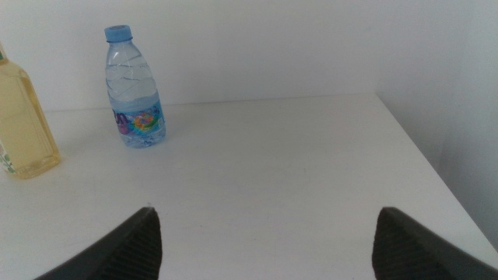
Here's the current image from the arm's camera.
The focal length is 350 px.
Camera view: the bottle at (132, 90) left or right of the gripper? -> Left.
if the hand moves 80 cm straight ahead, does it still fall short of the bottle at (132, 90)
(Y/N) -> N.
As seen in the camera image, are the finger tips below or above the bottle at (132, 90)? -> Below.
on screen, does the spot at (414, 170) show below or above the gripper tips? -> Above.
